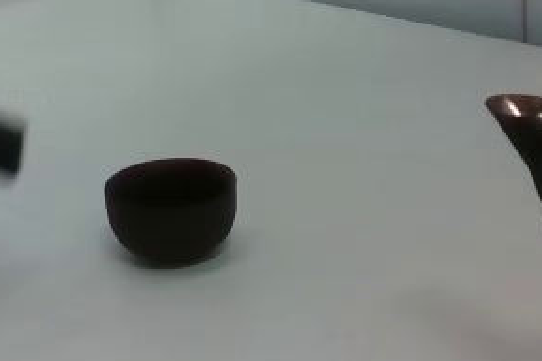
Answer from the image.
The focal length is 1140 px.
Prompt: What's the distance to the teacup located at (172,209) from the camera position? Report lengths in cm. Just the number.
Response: 41.7

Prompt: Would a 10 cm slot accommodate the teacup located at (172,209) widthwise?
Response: Yep

